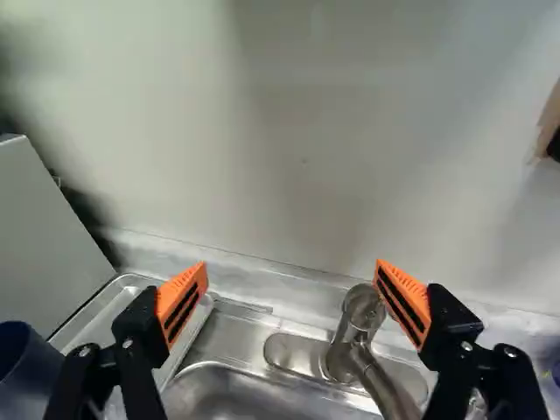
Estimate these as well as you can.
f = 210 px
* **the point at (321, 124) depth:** 24.3 cm
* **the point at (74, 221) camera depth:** 35.3 cm
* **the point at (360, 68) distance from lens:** 20.5 cm
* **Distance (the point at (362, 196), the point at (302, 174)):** 8.6 cm
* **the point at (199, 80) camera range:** 24.6 cm
